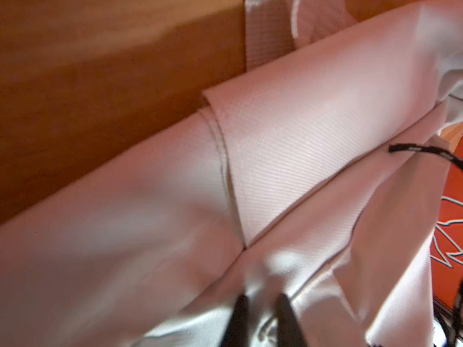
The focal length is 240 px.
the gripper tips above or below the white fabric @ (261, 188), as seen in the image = below
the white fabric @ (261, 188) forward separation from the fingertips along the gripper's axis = 14 millimeters
